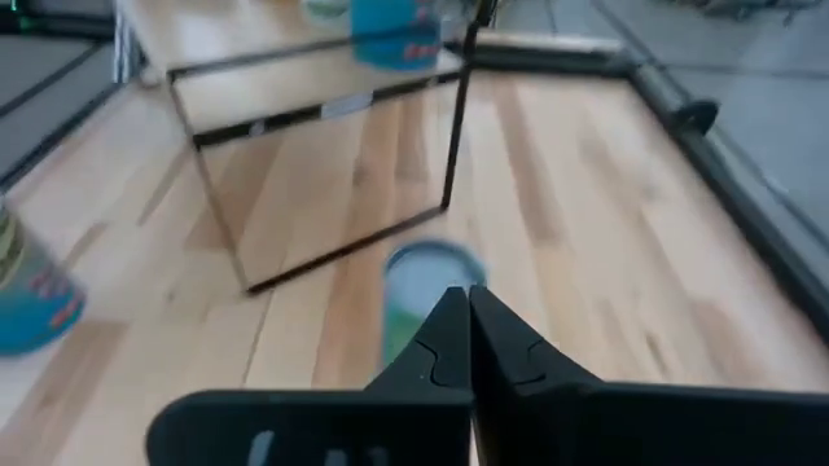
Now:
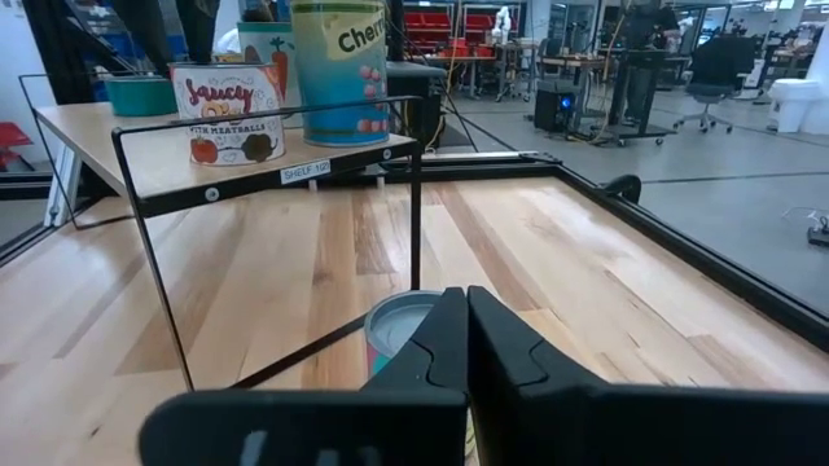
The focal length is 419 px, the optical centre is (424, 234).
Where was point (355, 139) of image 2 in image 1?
[400, 66]
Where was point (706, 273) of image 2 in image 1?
[743, 233]
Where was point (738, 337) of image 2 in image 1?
[742, 308]
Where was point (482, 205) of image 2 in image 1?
[536, 111]
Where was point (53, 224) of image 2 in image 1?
[121, 80]
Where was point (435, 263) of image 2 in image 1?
[470, 174]
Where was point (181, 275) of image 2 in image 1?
[236, 155]
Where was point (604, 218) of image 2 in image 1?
[660, 146]
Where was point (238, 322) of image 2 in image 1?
[283, 214]
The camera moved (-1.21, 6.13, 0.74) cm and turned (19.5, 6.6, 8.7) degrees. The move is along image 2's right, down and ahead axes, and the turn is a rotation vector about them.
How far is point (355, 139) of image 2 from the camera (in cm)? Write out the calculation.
In image 1: (400, 66)
Lens distortion: small
Corrected for the turn = (400, 66) rotated by (-19.5, -6.6, -8.7) degrees = (341, 224)
Disparity in y = 224 - 139 = 85 px
Pixels from centre = 224 - 234 = -10 px
Depth = (focal length * move down - pixels from centre * move ahead) / disparity = (419 * 6.13 - (-10) * 0.74) / 85 = (2568.47 - (-7.4)) / 85 = 2575.87 / 85 = 30.3 cm
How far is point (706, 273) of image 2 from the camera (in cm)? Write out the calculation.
In image 1: (743, 233)
Lens distortion: small
Corrected for the turn = (743, 233) rotated by (-19.5, -6.6, -8.7) degrees = (690, 331)
Disparity in y = 331 - 273 = 58 px
Pixels from centre = 331 - 234 = 97 px
Depth = (focal length * move down - pixels from centre * move ahead) / disparity = (419 * 6.13 - 97 * 0.74) / 58 = (2568.47 - 71.78) / 58 = 2496.69 / 58 = 43.0 cm
